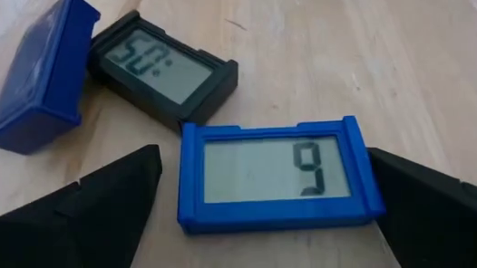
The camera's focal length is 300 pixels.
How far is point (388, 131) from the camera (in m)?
0.119
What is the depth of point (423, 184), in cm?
7.3
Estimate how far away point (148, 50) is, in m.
0.132
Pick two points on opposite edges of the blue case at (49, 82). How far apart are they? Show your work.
Physical size ≈ 6.9 cm
Edge pixels: (21, 153), (83, 0)
Size in pixels = √((83 - 21)² + (153 - 0)²) = 165 px
